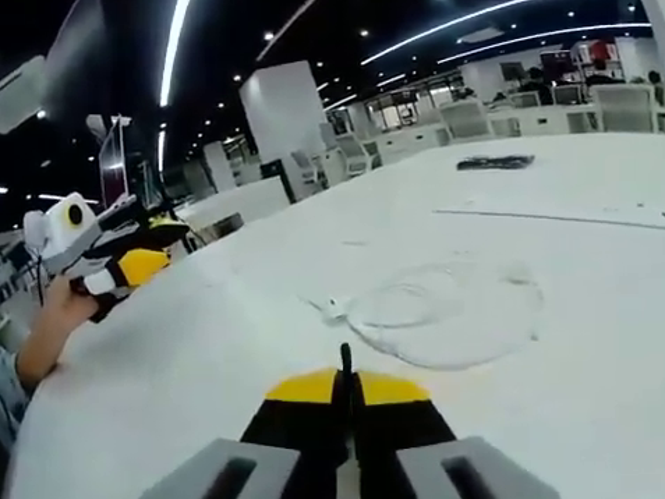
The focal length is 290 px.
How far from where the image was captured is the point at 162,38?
90.06 inches

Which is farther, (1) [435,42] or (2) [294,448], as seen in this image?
(1) [435,42]

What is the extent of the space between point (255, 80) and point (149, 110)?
6.233 feet

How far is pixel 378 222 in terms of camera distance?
368mm

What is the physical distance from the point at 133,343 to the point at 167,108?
17.971ft

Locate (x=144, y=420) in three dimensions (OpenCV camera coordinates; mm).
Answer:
(-128, 115, 143)

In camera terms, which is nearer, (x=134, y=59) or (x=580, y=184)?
(x=580, y=184)

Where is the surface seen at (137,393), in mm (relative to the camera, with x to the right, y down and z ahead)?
(-154, 113, 173)

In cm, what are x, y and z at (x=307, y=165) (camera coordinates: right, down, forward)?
(-38.7, -127.5, 433.1)

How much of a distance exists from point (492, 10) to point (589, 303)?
516.8 cm

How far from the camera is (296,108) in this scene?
4.440 metres

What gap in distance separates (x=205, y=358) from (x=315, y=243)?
0.213m

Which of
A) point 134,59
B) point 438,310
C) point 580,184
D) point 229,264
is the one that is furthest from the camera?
point 134,59

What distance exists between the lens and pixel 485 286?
17.1cm

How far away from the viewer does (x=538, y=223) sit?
216mm

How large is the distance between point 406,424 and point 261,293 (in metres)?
0.227

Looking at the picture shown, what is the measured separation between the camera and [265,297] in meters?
0.271

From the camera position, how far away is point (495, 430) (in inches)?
3.33

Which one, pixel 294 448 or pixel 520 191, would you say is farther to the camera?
pixel 520 191

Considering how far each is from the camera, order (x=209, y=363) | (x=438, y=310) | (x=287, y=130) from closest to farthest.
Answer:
(x=438, y=310) → (x=209, y=363) → (x=287, y=130)

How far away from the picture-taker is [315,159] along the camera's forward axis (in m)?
4.143

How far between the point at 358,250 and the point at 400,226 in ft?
0.202

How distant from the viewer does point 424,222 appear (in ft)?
1.036
